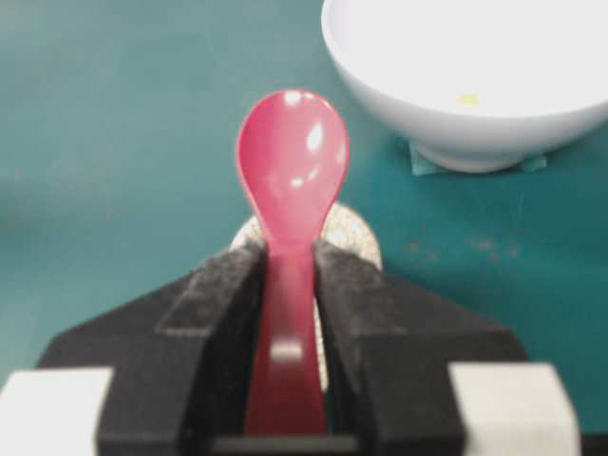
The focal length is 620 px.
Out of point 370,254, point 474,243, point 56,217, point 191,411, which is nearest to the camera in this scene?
point 191,411

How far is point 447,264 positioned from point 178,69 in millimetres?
227

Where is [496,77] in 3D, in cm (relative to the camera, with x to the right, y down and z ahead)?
(10.7, -8.7, 33.8)

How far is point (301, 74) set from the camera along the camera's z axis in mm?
382

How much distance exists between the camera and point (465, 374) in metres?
0.08

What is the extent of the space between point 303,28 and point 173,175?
0.509 ft

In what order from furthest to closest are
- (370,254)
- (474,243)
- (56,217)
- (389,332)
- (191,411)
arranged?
(56,217), (474,243), (370,254), (389,332), (191,411)

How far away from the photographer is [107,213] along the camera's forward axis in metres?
0.32

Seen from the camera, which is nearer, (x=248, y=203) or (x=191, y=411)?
(x=191, y=411)

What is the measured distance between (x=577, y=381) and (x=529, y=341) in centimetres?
2.3

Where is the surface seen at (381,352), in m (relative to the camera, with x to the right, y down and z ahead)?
(0.012, 0.016, 0.088)

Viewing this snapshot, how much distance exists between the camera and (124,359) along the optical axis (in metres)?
0.08

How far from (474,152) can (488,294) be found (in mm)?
60

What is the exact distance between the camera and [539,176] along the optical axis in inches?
12.00

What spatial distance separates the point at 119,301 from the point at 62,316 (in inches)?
1.02

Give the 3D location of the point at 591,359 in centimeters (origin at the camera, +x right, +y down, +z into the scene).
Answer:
(11.3, 4.7, 23.8)

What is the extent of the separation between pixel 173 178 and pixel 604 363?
0.22 meters

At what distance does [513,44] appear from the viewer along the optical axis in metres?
0.34

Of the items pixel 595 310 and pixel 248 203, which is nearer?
pixel 595 310

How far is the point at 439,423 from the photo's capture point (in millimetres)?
79

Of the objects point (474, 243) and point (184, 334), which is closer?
point (184, 334)

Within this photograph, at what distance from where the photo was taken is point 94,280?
289 millimetres

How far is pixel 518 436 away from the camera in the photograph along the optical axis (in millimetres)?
80
